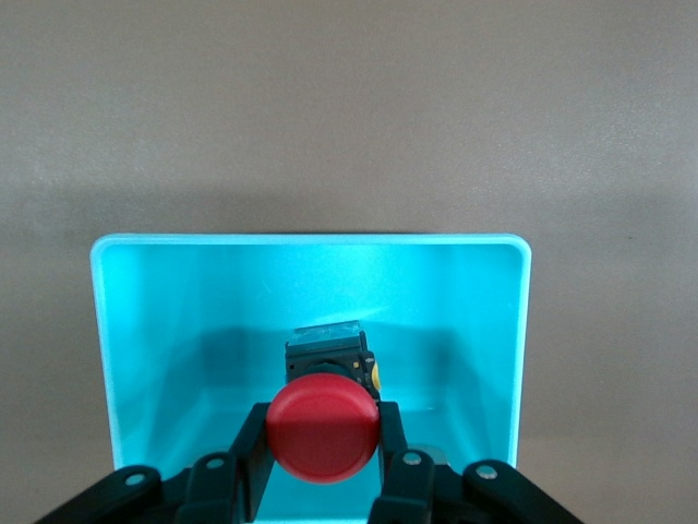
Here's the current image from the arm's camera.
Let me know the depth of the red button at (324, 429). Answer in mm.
138 mm.

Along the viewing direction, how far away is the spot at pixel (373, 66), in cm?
19.2 cm.

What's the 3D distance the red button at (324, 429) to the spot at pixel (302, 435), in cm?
0.7 cm.

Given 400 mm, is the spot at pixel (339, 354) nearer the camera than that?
Yes.

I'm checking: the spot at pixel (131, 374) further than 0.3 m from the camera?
No.

